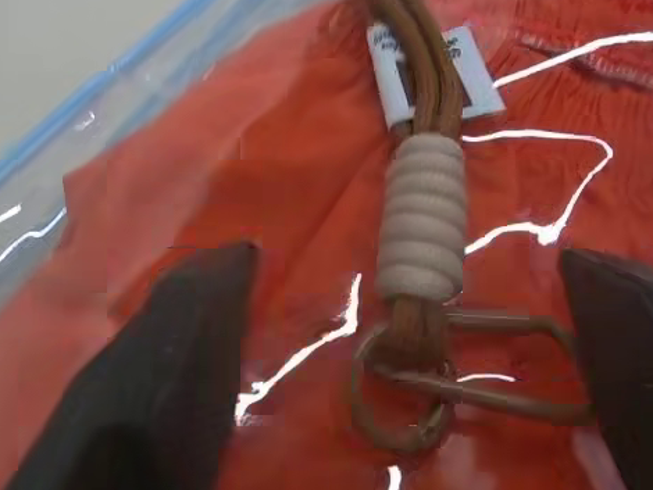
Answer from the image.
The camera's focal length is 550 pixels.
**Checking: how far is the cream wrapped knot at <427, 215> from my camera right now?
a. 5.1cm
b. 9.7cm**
b

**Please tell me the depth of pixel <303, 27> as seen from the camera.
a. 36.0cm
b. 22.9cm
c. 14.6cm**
c

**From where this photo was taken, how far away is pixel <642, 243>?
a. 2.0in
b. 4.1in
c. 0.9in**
b

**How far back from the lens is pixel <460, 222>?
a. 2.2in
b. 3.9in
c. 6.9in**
b

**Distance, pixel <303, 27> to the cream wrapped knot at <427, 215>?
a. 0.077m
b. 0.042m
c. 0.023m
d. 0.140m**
a

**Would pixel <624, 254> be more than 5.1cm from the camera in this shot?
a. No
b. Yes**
b

